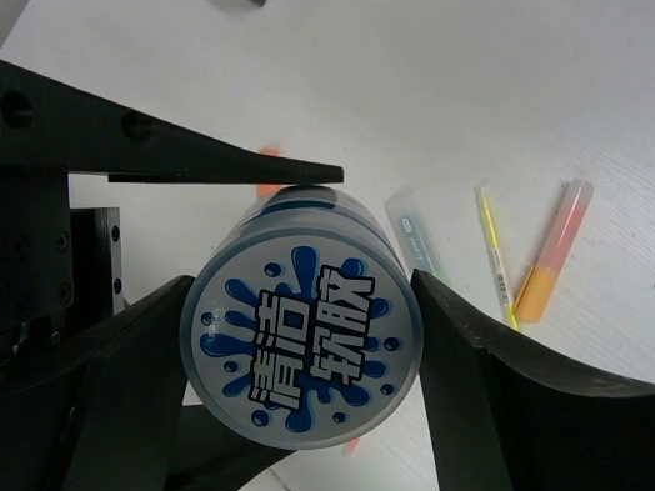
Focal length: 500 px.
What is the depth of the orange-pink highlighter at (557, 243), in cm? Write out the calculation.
True span ≈ 11.9 cm
Edges: (523, 320), (585, 181)
Span in pixels = √((585 − 523)² + (320 − 181)²) = 152 px
Depth = focal length × true span / span in pixels = 500 × 11.9 / 152 = 39.1 cm
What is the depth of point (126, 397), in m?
0.091
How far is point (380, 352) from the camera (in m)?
0.117
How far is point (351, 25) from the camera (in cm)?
46.8
